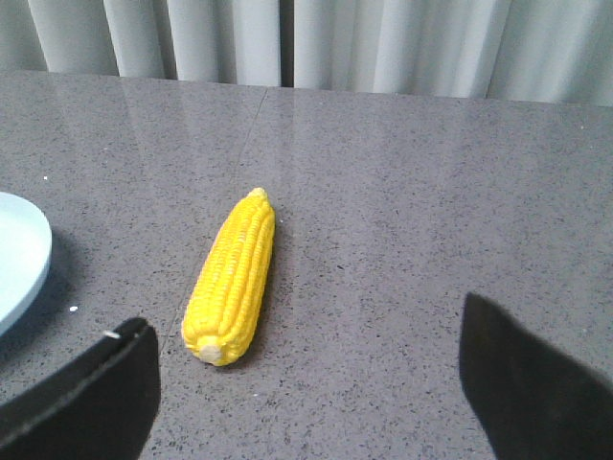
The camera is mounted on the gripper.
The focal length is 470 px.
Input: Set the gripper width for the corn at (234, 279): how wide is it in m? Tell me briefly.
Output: 0.046m or so.
